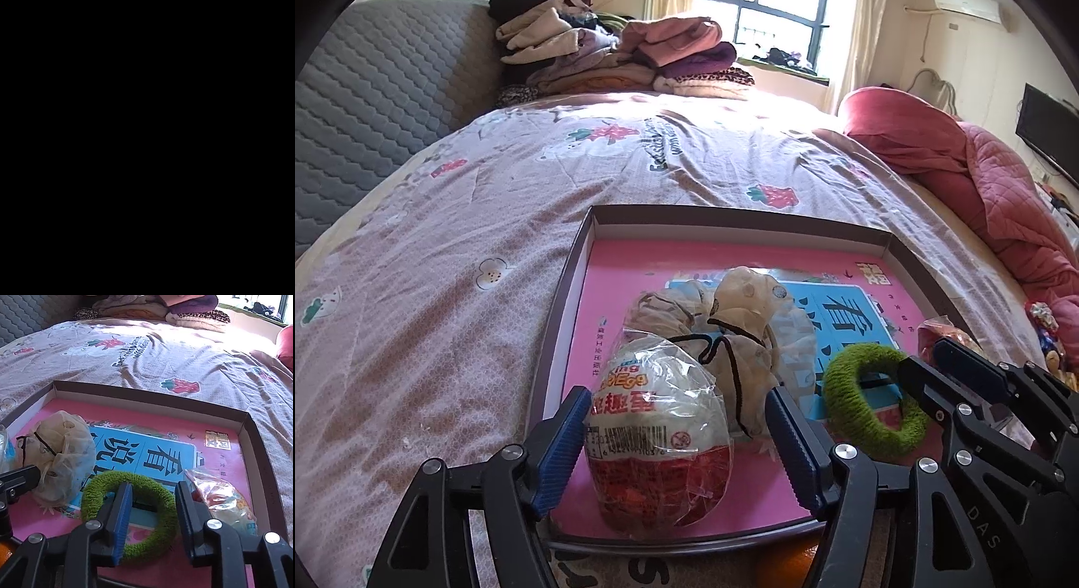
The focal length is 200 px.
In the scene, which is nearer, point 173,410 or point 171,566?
point 171,566

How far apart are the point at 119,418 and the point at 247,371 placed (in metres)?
0.379

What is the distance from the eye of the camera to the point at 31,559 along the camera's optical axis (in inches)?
1.93

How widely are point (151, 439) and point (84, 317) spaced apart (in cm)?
118.5

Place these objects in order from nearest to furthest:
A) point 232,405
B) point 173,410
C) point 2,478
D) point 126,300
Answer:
point 2,478, point 173,410, point 232,405, point 126,300

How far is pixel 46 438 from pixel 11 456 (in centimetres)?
4.0

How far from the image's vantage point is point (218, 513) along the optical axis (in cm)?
10.5

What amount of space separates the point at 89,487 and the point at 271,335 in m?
3.006

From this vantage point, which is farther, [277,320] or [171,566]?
[277,320]

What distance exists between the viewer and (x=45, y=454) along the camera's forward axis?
0.481 feet

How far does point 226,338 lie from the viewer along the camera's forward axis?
28.79 inches

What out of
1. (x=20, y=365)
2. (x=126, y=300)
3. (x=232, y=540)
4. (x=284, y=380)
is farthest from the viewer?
(x=126, y=300)

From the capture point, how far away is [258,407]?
31.7 centimetres

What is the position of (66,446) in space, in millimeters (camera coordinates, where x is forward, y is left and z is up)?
(153, 66, -4)

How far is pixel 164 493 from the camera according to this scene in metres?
0.148

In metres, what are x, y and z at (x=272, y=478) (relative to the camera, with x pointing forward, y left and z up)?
(0.154, -0.119, -0.036)

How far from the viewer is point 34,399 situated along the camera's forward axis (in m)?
0.244

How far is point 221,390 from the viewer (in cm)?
35.1

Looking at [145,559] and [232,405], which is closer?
[145,559]

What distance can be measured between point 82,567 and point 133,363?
0.415 metres

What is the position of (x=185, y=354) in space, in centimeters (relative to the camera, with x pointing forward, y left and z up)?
(48.0, -10.4, 23.6)

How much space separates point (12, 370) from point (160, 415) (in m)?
0.387

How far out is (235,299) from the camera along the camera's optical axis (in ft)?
6.800
